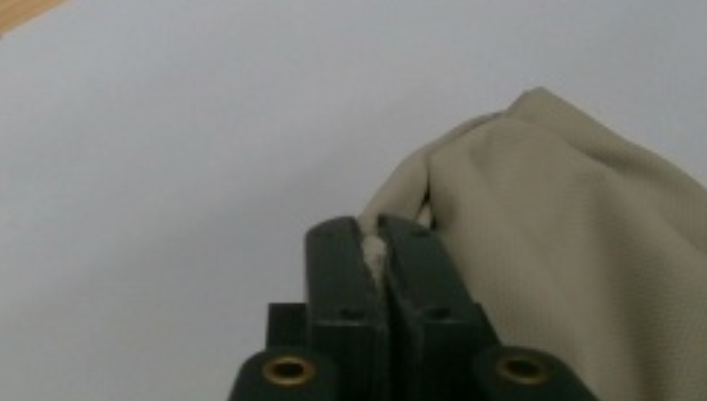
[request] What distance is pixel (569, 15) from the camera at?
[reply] 34.0 centimetres.
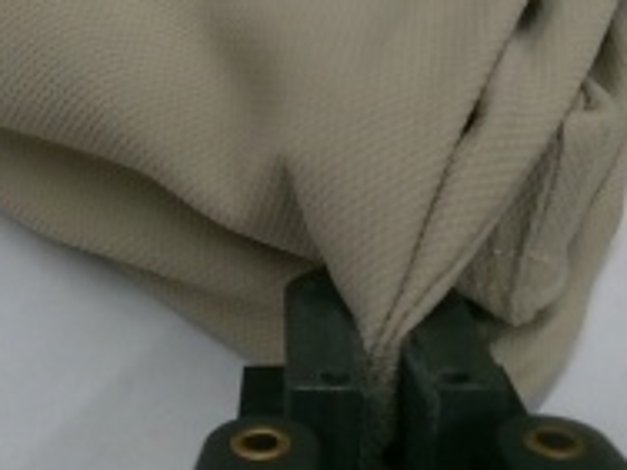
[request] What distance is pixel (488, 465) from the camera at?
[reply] 7.3 centimetres.
